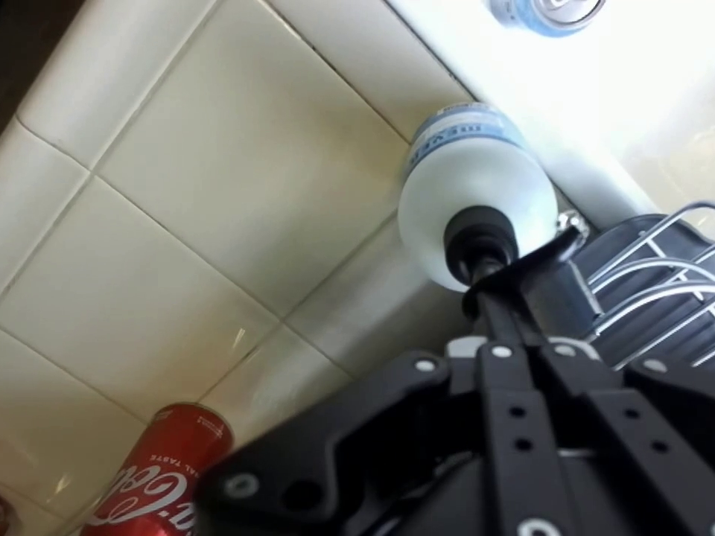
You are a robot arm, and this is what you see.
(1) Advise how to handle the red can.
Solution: Grip its sides gently, keeping it upright
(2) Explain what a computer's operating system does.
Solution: It manages the computer's hardware and lets other programs run on it.
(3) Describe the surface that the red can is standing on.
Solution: It is standing on a counter of glossy, cream-coloured square tiles.
(4) What is the distance between the camera and pixel (51, 355)? No need to be exact.
Solution: 0.42m.
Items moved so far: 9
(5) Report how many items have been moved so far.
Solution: 9 items
(6) Can you tell how far the beige tiled counter at (232, 134) is from the camera? No need to be exact.
Solution: 0.33m.
(7) I want to know how far pixel (495, 244) is from the camera. No need to be exact.
Solution: 0.19m.
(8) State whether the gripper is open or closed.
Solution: Closed, or nearly so
(9) What is the Euclidean distance between pixel (51, 355) and the beige tiled counter at (232, 134)? No need to be exact.
Solution: 0.23m.
